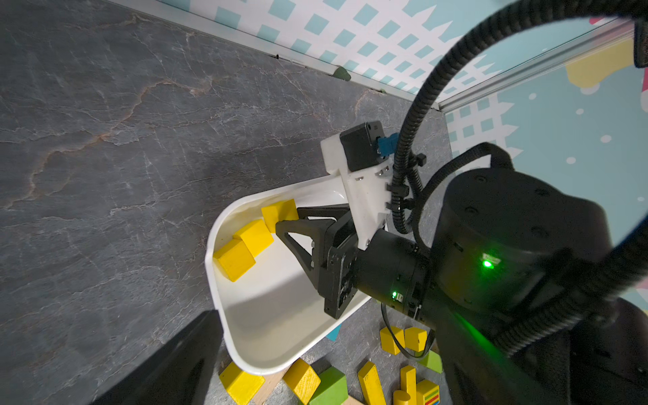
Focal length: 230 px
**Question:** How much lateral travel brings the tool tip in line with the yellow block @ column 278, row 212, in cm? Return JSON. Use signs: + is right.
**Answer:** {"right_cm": -5.2}

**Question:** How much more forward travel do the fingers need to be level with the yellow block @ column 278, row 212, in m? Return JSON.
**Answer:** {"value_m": 0.147}

